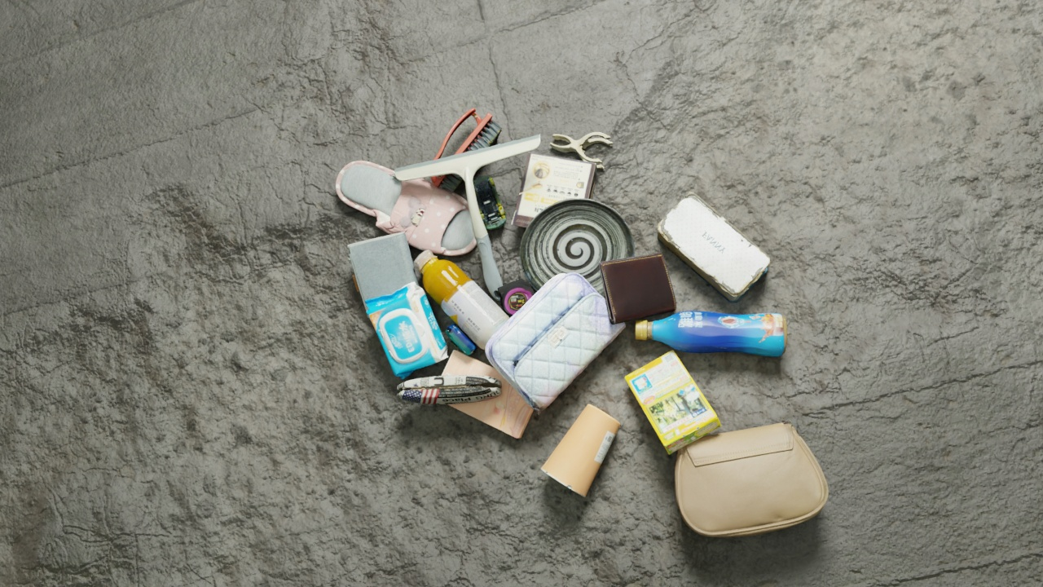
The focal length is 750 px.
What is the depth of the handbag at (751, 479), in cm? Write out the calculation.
Opposite edges: (674, 481), (827, 482)
True size: about 22.0 cm
Size in pixels = sqrt((827 - 674)^2 + (482 - 481)^2) = 153 px
Distance from the camera = focal length * true size / size in pixels = 750 * 22.0 / 153 = 107.8 cm
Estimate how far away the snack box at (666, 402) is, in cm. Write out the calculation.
Opposite edges: (649, 362), (695, 441)
True size: about 13.6 cm
Size in pixels = sqrt((695 - 649)^2 + (441 - 362)^2) = 91 px
Distance from the camera = focal length * true size / size in pixels = 750 * 13.6 / 91 = 112.1 cm
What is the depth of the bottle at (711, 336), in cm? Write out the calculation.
Opposite edges: (635, 330), (786, 335)
True size: about 22.8 cm
Size in pixels = sqrt((786 - 635)^2 + (335 - 330)^2) = 151 px
Distance from the camera = focal length * true size / size in pixels = 750 * 22.8 / 151 = 113.2 cm
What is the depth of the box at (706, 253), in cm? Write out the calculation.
Opposite edges: (670, 210), (754, 283)
True size: about 17.2 cm
Size in pixels = sqrt((754 - 670)^2 + (283 - 210)^2) = 111 px
Distance from the camera = focal length * true size / size in pixels = 750 * 17.2 / 111 = 116.2 cm
